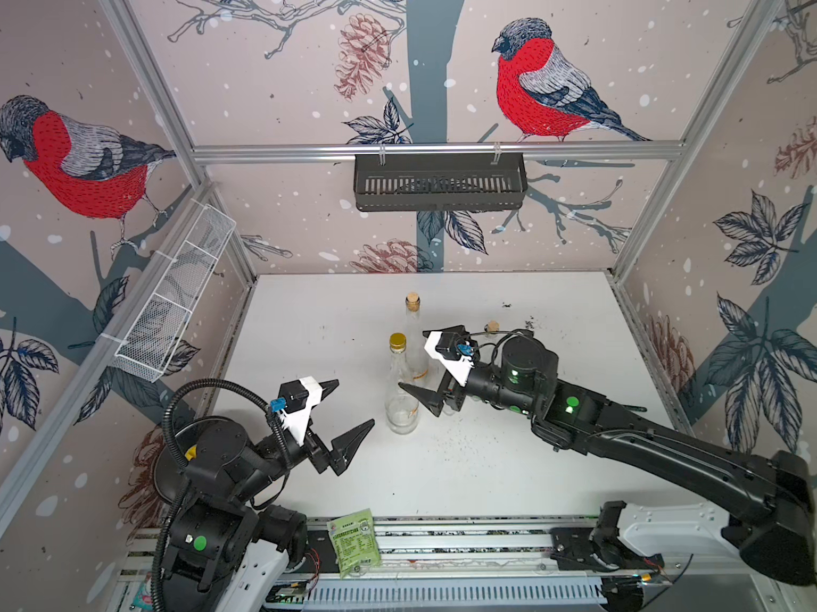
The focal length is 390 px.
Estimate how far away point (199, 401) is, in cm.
100.7
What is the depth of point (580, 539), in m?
0.750
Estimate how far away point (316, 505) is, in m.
0.817
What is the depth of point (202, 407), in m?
1.000
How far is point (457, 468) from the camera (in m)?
0.856
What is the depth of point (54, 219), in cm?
62.4
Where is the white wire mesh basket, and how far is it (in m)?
(143, 354), 0.728 m
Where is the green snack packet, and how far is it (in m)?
(354, 541), 0.748 m
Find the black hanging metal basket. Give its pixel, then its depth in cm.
(382, 182), 95.2 cm
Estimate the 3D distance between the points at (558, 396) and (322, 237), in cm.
86.5
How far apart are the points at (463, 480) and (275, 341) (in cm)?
62.1
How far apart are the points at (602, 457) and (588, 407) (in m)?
0.063
